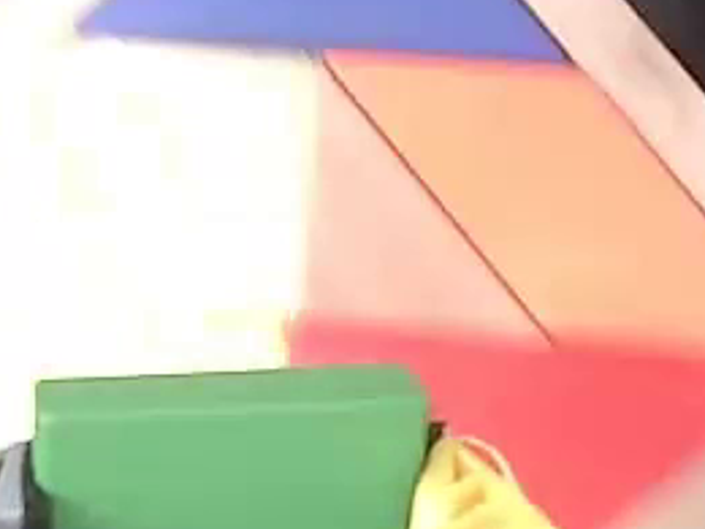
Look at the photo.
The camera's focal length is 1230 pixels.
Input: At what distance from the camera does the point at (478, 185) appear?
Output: ~169 millimeters
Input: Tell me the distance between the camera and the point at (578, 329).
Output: ~172 millimeters
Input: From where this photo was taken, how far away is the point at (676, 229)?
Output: ~171 millimeters
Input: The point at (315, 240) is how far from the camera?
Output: ~173 millimeters
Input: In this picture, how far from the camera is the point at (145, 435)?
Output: ~113 millimeters
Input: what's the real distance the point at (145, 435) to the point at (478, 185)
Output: ~71 millimeters
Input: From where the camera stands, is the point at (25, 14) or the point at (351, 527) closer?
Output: The point at (351, 527)
